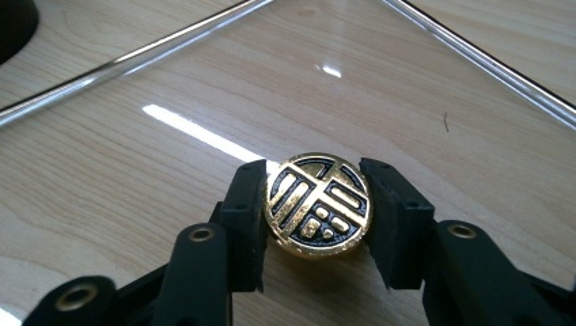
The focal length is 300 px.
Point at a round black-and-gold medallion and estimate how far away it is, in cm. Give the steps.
Position in the image: (317, 194)
Opposite edges: (317, 154), (317, 257)
Apparent size = 257 − 154 = 103 px
True size ≈ 2.9 cm
Distance = focal length × true size / apparent size = 300 × 2.9 / 103 = 8.4 cm
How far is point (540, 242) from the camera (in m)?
0.109
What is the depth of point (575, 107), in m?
0.137
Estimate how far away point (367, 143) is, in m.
0.130
